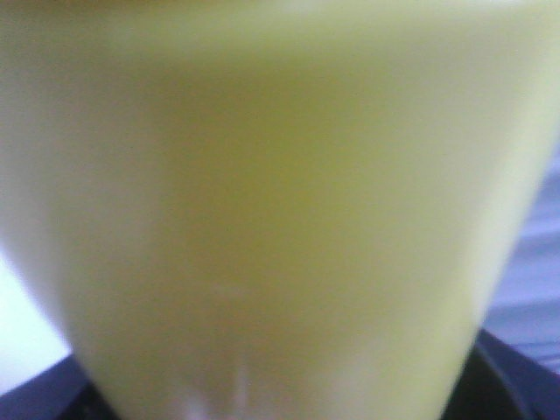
If I'm looking through this camera, how far away is pixel 484,40? No need to be exact. 0.08 meters
How far from the camera would you say pixel 241,39 is? No need to be exact. 0.07 meters
Range to pixel 41,147? No need to be exact. 0.07 meters
What distance separates pixel 385,398 from the camera? No need to be exact. 0.07 meters
how far away is pixel 156,81 from the camera in this shot
No need to be exact. 0.07 meters
